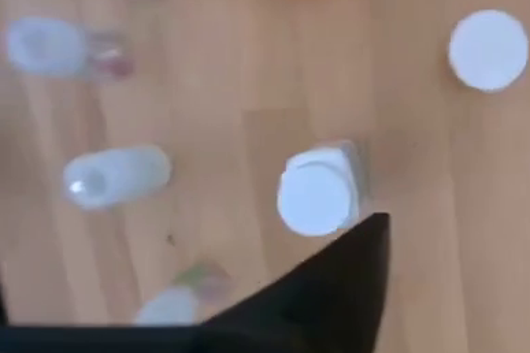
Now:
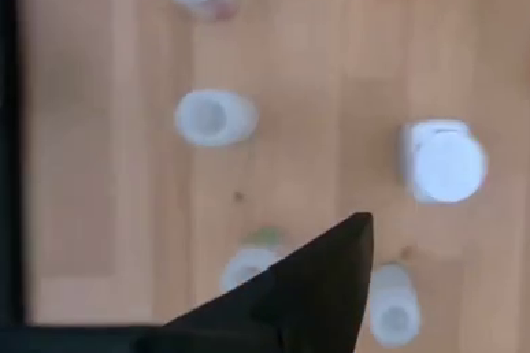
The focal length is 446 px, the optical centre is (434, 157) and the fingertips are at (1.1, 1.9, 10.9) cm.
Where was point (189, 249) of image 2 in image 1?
[136, 292]
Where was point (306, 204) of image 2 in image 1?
[233, 236]
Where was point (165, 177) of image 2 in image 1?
[102, 230]
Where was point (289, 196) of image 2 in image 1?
[217, 231]
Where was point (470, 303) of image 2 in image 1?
[413, 314]
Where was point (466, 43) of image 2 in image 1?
[362, 55]
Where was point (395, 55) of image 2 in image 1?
[291, 81]
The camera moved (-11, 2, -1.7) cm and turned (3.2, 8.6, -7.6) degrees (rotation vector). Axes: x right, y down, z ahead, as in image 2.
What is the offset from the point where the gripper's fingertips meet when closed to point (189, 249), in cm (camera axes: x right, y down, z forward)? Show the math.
Same point in image 1: (136, 292)
Lens distortion: small
Without the rotation = (136, 292) rotated by (-3.2, -8.6, 7.6) degrees = (0, 287)
Parallax in x = 0 − 189 = -189 px
Pixels from centre = 0 − 434 = -434 px
Depth = (focal length × move right − pixels from centre × move ahead) ÷ parallax = (446 × (-11) − (-434) × (-1.7)) ÷ (-189) = (-4906 − 737.8) ÷ (-189) = -5643.8 ÷ (-189) = 29.9 cm
Right of the camera ≈ -16.6 cm
Down from the camera ≈ 6.2 cm
From the fingertips = (right, down, depth) − fingertips = (-16.6, 6.2, 29.9) − (1.1, 1.9, 10.9) = (-17.7, 4.3, 19.0) cm
Would closing now pinch that exact spot? no
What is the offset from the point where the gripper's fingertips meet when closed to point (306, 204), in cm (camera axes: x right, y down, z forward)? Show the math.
Same point in image 1: (233, 236)
Lens distortion: small
Without the rotation = (233, 236) rotated by (-3.2, -8.6, 7.6) degrees = (132, 235)
Parallax in x = 132 − 306 = -174 px
Pixels from centre = 132 − 434 = -302 px
Depth = (focal length × move right − pixels from centre × move ahead) ÷ parallax = (446 × (-11) − (-302) × (-1.7)) ÷ (-174) = (-4906 − 513.4) ÷ (-174) = -5419.4 ÷ (-174) = 31.1 cm
Right of the camera = (x − centre x) × depth ÷ focal length = (306 − 434) × 31.1 ÷ 446 = -8.9 cm
Down from the camera = (y − centre y) × depth ÷ focal length = (204 − 157) × 31.1 ÷ 446 = 3.3 cm
From the fingertips = (right, down, depth) − fingertips = (-8.9, 3.3, 31.1) − (1.1, 1.9, 10.9) = (-10.0, 1.4, 20.2) cm
Would closing now pinch that exact spot? no
